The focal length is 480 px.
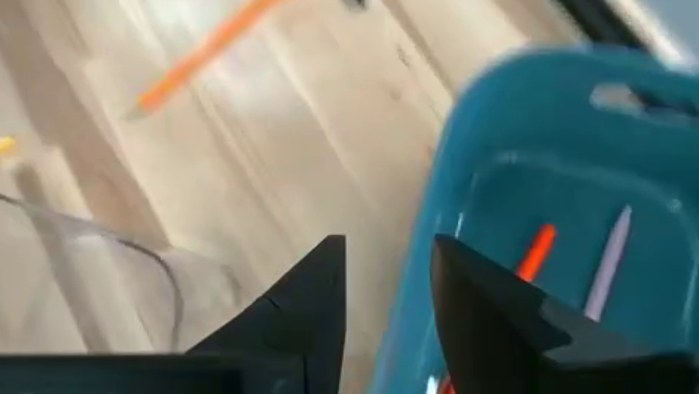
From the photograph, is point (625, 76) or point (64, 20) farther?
point (64, 20)

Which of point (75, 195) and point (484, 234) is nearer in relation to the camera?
point (484, 234)

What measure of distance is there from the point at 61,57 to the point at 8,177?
104 mm

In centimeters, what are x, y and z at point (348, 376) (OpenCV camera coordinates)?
(0.0, 11.7, 32.0)

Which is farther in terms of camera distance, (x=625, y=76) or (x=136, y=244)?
(x=136, y=244)

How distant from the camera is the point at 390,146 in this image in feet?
1.106

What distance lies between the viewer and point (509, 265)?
1.036 feet

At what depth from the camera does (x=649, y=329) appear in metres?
0.299

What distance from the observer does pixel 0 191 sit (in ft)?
1.224

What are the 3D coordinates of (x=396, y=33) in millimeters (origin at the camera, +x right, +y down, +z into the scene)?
(34, -120, 348)

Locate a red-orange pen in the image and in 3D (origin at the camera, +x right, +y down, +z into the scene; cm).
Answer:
[534, 256], at (11.9, 3.8, 31.2)

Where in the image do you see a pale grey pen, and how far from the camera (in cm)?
(607,260), 30.7 cm

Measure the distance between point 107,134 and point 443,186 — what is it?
0.267 metres

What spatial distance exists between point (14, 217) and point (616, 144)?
16.79 inches

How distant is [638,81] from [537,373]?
0.667ft

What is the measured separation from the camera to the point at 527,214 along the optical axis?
1.042ft

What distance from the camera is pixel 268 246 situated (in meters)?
0.339

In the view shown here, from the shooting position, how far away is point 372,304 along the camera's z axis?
0.324 meters

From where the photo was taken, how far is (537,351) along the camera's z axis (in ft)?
0.200
